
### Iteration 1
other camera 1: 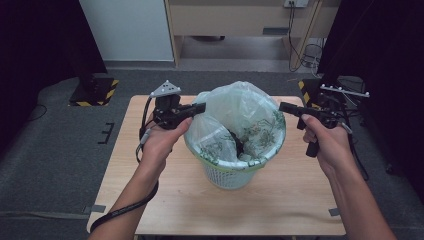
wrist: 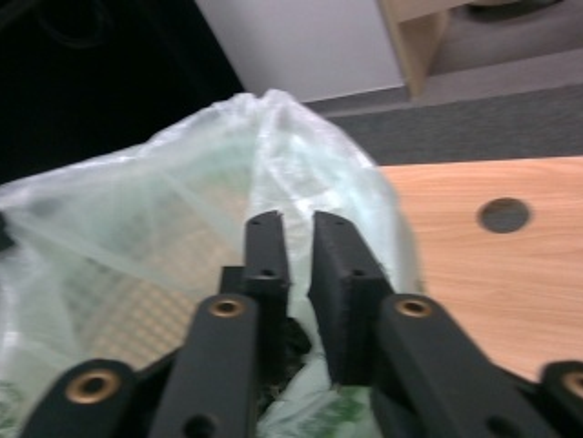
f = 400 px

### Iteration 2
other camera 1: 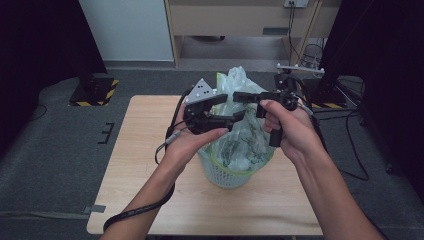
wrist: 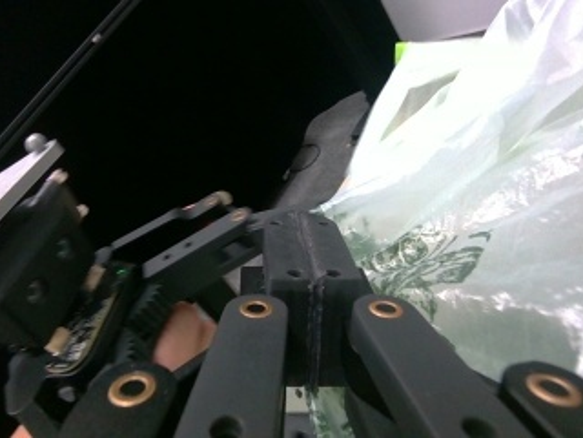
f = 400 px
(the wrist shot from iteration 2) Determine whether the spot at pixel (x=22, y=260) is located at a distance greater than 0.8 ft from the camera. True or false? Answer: false
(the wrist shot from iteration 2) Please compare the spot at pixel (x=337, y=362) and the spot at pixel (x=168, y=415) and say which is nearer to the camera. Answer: Comparing how far the spot at pixel (x=337, y=362) and the spot at pixel (x=168, y=415) are from the camera, the nearer is the spot at pixel (x=168, y=415).
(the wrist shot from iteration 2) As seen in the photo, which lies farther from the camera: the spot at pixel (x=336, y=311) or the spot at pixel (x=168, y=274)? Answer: Of the pair the spot at pixel (x=336, y=311) and the spot at pixel (x=168, y=274), the one farther out is the spot at pixel (x=168, y=274).
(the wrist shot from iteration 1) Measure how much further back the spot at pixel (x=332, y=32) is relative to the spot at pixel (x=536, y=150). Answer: Relative to the camera, the spot at pixel (x=332, y=32) is deeper than the spot at pixel (x=536, y=150) by 1.0 ft.
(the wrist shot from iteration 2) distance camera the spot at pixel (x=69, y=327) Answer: From where the picture was taken, the spot at pixel (x=69, y=327) is about 0.5 ft away.
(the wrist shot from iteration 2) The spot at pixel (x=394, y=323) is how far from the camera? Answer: The distance from the camera to the spot at pixel (x=394, y=323) is 0.2 ft.
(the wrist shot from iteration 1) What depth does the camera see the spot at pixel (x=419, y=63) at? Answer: From the look of it, the spot at pixel (x=419, y=63) is 5.2 ft from the camera.
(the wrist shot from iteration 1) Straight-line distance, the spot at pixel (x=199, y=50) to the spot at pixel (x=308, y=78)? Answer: Measured in 3D, the distance from the spot at pixel (x=199, y=50) to the spot at pixel (x=308, y=78) is 1.5 ft.
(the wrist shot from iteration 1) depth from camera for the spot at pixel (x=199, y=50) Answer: The depth at the spot at pixel (x=199, y=50) is 4.9 ft.
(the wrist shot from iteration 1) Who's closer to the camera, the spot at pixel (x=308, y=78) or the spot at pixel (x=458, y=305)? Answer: Of the spot at pixel (x=308, y=78) and the spot at pixel (x=458, y=305), nearest the camera position is the spot at pixel (x=458, y=305).
